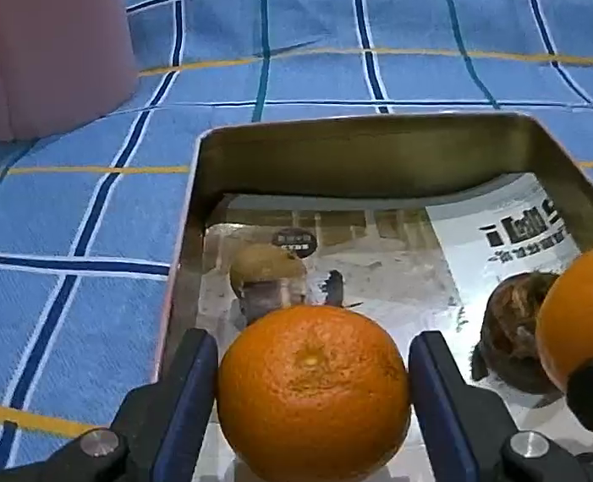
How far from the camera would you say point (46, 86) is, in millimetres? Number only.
309
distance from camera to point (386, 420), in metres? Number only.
0.107
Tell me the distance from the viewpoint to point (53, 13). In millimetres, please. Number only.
288
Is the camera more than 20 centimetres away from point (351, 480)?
No.
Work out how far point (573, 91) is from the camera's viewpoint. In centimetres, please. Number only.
33.7
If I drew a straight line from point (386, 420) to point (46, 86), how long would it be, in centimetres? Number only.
30.9
